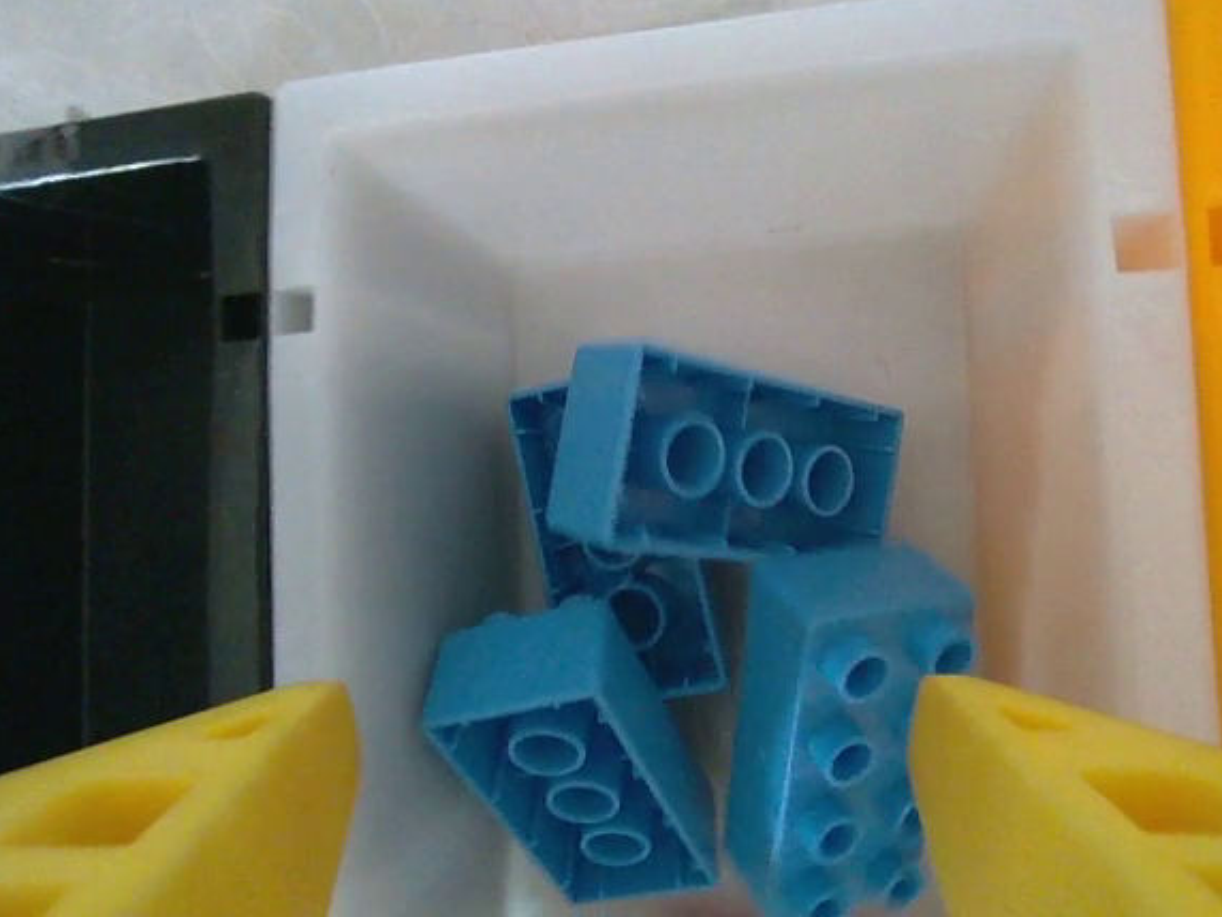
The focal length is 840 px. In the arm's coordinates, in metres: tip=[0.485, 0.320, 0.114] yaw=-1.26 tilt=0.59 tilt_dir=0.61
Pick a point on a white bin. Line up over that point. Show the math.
White bin: at (693, 127)
Going straight down, the gripper lands at: (698, 632)
Error right in the image ≈ 0.006 m
Error up in the image ≈ 0.080 m
Image right, in the arm's axes = (cos(yaw), sin(yaw)) = (cos(-1.26), sin(-1.26)) = (0.306, -0.952)
Image up, in the arm's axes = (-sin(yaw), cos(yaw)) = (0.952, 0.306)
Move = error right × image right + error up × image up = 0.006 × (0.306, -0.952) + 0.080 × (0.952, 0.306) = (0.078, 0.019) m
New position = tip + move = (0.485, 0.320) + (0.078, 0.019) = (0.563, 0.339) m
Distance to move = √(0.078² + 0.019²) = 0.080 m
Already lined up (within 0.02 m)? 0.080 ≥ 0.02, so no
